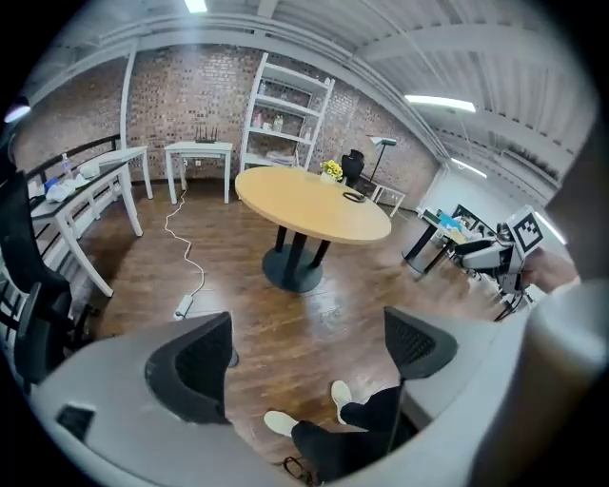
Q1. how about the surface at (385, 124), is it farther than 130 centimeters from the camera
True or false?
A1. True

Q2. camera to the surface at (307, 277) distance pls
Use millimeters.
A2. 1301 millimeters

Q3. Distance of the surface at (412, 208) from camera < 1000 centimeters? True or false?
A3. True

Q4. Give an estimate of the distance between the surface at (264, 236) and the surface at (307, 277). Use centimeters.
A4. 68.9 centimeters

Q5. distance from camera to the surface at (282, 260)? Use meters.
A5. 1.380 meters

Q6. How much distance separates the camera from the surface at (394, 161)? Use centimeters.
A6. 349.7 centimeters

